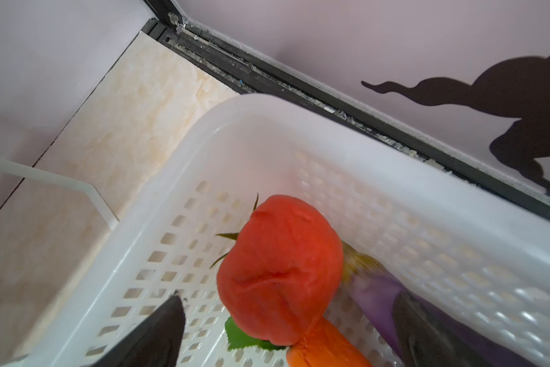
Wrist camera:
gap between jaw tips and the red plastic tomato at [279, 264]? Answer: 0.6 inches
